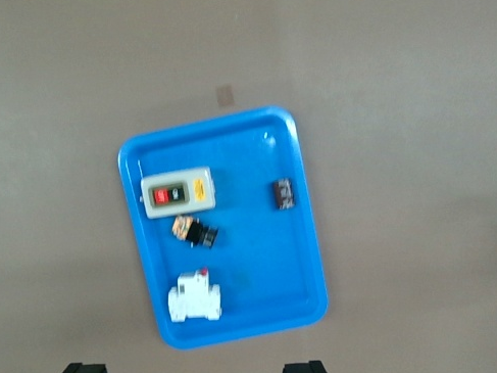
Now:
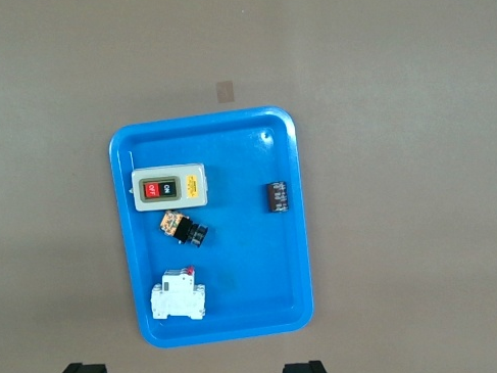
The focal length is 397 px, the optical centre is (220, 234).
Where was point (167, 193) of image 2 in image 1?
[176, 198]
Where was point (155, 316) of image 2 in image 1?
[173, 319]
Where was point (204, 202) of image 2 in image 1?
[212, 205]
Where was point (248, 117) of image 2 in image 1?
[249, 118]
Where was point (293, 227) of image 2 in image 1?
[301, 222]
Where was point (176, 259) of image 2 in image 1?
[189, 261]
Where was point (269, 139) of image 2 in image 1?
[271, 138]
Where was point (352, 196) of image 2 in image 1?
[358, 187]
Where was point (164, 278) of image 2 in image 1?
[180, 281]
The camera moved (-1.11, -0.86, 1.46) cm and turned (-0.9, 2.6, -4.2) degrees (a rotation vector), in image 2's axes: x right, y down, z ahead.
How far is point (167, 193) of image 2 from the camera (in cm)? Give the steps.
Same point in image 1: (176, 198)
Lens distortion: small
With the camera's turn undone = (176, 198) rotated by (0.9, -2.6, 4.2) degrees = (161, 188)
Shift in x = 161 - 167 = -6 px, too small to triangulate
Depth ≈ 54.0 cm
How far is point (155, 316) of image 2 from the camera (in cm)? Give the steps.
Same point in image 1: (173, 319)
Lens distortion: small
With the camera's turn undone = (173, 319) rotated by (0.9, -2.6, 4.2) degrees = (149, 309)
Shift in y = 309 - 316 = -7 px, too small to triangulate
Depth ≈ 58.3 cm
